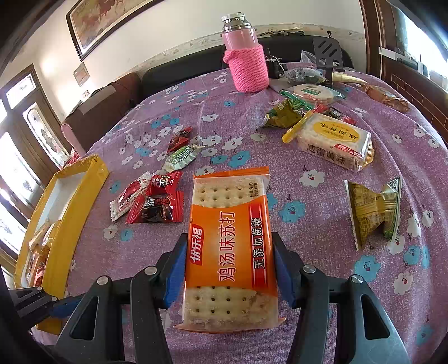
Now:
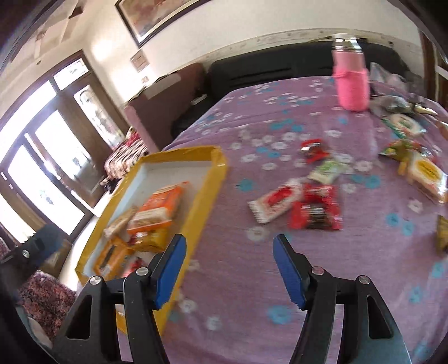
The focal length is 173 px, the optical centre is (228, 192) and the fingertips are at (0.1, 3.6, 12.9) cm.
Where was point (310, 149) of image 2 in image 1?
[173, 139]
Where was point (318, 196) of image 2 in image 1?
[159, 186]
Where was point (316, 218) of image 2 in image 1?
[148, 210]
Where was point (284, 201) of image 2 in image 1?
[131, 197]
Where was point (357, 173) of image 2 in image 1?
[222, 153]
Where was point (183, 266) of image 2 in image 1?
[62, 266]
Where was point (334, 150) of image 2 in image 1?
[202, 134]
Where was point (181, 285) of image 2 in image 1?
[66, 283]
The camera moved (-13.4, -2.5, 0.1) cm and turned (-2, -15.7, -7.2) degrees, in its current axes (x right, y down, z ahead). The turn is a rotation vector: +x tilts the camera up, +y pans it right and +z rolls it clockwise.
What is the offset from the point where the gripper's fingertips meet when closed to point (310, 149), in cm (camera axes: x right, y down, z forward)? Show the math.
Match in image 1: (173, 139)
Lens distortion: too large to triangulate
Depth ≈ 24.8 cm
Right of the camera ≈ 13.1 cm
Down from the camera ≈ -6.9 cm
From the fingertips = (right, down, depth) − fingertips = (13.1, -6.9, 24.8) − (0.1, 3.6, 12.9) = (13.0, -10.5, 11.9) cm
Between the fingers? no
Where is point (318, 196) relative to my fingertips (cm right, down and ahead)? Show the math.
Match in image 1: (159, 186)
Lens distortion: too large to triangulate
Depth ≈ 19.1 cm
Right of the camera ≈ 11.0 cm
Down from the camera ≈ 0.5 cm
From the fingertips = (right, down, depth) − fingertips = (11.0, 0.5, 19.1) − (0.1, 3.6, 12.9) = (10.9, -3.1, 6.2) cm
Between the fingers? no
